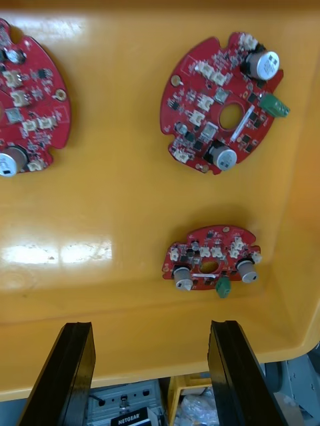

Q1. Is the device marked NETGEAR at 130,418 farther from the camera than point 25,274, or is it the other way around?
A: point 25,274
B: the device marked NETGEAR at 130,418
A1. B: the device marked NETGEAR at 130,418

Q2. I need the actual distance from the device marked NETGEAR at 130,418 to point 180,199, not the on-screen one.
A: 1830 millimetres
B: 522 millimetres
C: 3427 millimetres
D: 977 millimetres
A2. A: 1830 millimetres

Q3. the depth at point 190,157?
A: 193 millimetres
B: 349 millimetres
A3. A: 193 millimetres

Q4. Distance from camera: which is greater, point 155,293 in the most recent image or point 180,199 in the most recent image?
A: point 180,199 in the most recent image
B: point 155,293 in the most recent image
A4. B: point 155,293 in the most recent image

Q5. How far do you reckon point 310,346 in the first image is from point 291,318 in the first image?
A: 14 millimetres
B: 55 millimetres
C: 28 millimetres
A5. C: 28 millimetres

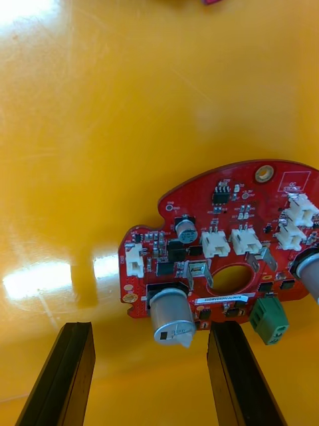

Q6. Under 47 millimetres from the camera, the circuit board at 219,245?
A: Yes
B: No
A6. B: No

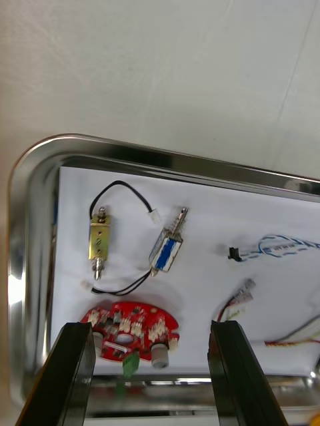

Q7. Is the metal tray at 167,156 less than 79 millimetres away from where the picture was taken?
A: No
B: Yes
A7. A: No

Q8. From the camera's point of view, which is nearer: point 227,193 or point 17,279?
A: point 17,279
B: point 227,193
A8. A: point 17,279

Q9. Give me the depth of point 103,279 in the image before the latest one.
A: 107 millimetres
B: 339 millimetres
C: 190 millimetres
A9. A: 107 millimetres

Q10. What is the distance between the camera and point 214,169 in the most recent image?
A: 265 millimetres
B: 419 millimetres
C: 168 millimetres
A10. C: 168 millimetres

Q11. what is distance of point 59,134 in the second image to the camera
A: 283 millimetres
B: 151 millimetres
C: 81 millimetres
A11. C: 81 millimetres

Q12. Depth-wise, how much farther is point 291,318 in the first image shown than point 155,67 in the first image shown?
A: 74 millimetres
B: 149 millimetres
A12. A: 74 millimetres

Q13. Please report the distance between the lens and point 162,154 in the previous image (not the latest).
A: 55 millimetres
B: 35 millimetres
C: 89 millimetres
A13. C: 89 millimetres

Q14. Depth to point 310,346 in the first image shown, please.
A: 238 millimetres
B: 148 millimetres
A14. A: 238 millimetres

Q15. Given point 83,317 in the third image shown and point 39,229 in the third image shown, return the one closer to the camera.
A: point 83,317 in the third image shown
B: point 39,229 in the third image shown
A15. B: point 39,229 in the third image shown

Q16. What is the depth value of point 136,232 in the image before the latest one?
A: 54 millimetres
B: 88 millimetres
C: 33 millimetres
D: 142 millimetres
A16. B: 88 millimetres

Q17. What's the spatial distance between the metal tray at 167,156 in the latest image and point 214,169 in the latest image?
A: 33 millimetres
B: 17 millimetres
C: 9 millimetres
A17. A: 33 millimetres

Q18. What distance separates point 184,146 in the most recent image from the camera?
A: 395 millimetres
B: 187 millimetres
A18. B: 187 millimetres

